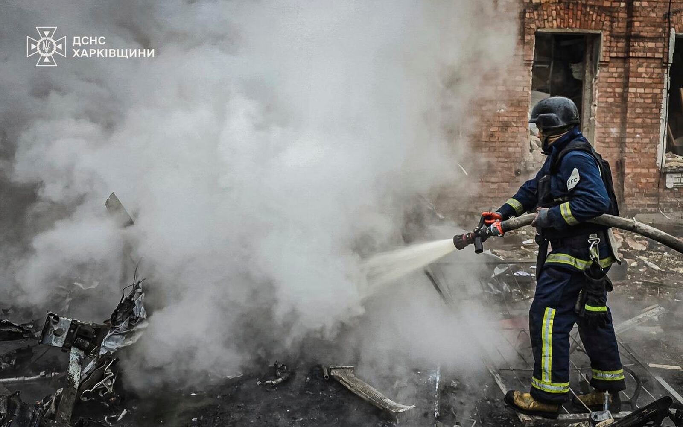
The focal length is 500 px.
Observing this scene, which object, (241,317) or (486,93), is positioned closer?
(241,317)

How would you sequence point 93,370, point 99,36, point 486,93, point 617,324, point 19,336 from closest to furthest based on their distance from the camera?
1. point 93,370
2. point 19,336
3. point 617,324
4. point 99,36
5. point 486,93

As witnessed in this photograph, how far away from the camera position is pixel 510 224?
3443mm

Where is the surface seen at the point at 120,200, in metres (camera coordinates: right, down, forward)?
(-2.09, -0.13, 4.75)

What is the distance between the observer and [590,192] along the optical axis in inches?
120

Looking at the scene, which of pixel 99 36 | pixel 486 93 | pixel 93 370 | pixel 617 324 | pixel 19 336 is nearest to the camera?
pixel 93 370

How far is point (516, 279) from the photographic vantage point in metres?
5.39

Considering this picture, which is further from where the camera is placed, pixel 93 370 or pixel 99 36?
pixel 99 36

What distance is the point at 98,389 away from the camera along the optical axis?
3.40 m

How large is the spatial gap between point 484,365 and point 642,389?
3.63ft

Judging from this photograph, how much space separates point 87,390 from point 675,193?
27.7 feet

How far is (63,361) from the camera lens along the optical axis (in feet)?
13.0

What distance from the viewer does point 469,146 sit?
741 cm

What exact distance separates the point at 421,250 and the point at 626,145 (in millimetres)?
4836

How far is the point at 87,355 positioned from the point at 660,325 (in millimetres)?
4997

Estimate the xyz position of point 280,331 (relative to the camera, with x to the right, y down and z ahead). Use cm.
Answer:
(-50, 97, 414)

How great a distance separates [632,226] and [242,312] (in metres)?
2.90

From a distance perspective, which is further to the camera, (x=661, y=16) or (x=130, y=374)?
(x=661, y=16)

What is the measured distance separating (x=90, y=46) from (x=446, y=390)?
222 inches

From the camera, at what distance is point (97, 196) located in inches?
196

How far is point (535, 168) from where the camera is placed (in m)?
7.56

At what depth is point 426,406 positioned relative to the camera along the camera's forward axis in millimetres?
3373

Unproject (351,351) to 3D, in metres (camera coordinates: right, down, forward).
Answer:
(0.08, 1.11, 4.06)
